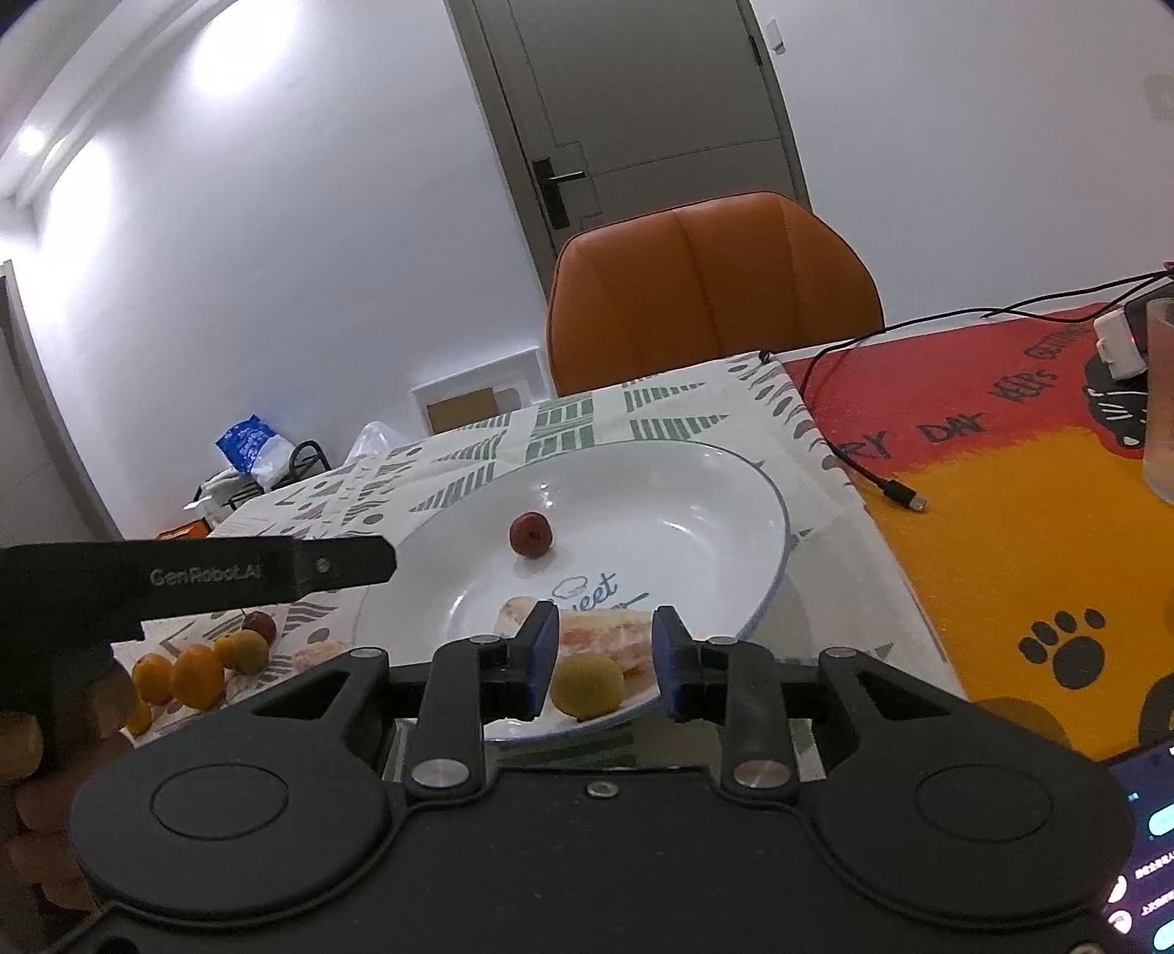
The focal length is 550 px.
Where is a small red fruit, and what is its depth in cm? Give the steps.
Location: (530, 534)
Edges: (520, 515), (541, 557)
Span in the image = √((541 - 520)² + (557 - 515)²) = 47 px
Real span ≈ 2.7 cm
Distance from the camera = focal length × real span / span in the image = 550 × 2.7 / 47 = 31.6 cm
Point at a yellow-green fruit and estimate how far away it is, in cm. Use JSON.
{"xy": [588, 687], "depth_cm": 19.0}
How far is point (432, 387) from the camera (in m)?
1.794
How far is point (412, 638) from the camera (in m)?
0.253
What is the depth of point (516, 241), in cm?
159.9
